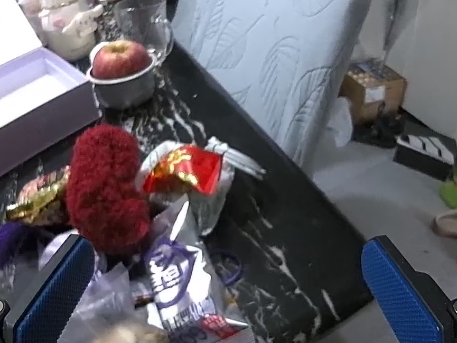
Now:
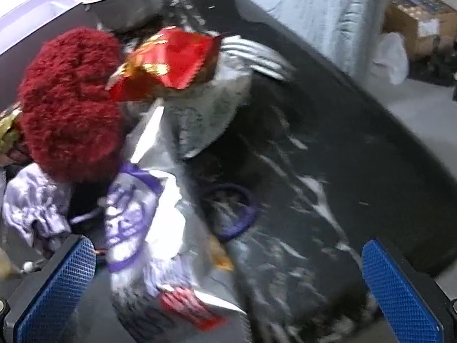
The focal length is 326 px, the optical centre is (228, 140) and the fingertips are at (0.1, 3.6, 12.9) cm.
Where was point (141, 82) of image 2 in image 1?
[168, 182]
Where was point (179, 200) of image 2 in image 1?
[206, 264]
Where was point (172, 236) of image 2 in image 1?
[202, 286]
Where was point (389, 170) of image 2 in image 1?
[329, 244]
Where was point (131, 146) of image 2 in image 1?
[162, 227]
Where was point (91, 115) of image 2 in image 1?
[135, 212]
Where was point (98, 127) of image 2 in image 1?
[139, 220]
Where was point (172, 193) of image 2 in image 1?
[201, 260]
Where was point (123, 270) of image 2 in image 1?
[170, 307]
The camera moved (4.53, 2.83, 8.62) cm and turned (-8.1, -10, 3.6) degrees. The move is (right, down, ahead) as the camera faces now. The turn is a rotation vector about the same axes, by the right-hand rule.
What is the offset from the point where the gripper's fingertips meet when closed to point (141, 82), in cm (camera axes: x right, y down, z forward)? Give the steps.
Match in image 1: (168, 182)
Lens distortion: small
With the camera's turn undone = (168, 182) rotated by (8.1, 10, -3.6) degrees = (227, 137)
Parallax in x = 227 − 141 = 86 px
Pixels from centre = 227 − 228 = -1 px
Depth = (focal length × move right − pixels from centre × move ahead) / parallax = (326 × 4.53 − (-1) × 8.62) / 86 = (1476.78 − (-8.62)) / 86 = 1485.4 / 86 = 17.3 cm
Right of the camera ≈ -4.8 cm
Down from the camera ≈ -3.2 cm
From the fingertips = (right, down, depth) − fingertips = (-4.8, -3.2, 17.3) − (0.1, 3.6, 12.9) = (-4.9, -6.8, 4.4) cm
Between the fingers? no
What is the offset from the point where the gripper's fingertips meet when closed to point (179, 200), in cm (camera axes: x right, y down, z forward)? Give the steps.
Match in image 1: (206, 264)
Lens distortion: small
With the camera's turn undone = (206, 264) rotated by (8.1, 10, -3.6) degrees = (269, 213)
Parallax in x = 269 − 179 = 90 px
Pixels from centre = 269 − 228 = 41 px
Depth = (focal length × move right − pixels from centre × move ahead) / parallax = (326 × 4.53 − 41 × 8.62) / 90 = (1476.78 − 353.42) / 90 = 1123.36 / 90 = 12.5 cm
Right of the camera = (x − centre x) × depth / focal length = (179 − 228) × 12.5 / 326 = -1.9 cm
Down from the camera = (y − centre y) × depth / focal length = (200 − 140) × 12.5 / 326 = 2.3 cm
From the fingertips = (right, down, depth) − fingertips = (-1.9, 2.3, 12.5) − (0.1, 3.6, 12.9) = (-2.0, -1.3, -0.4) cm
Between the fingers? maybe
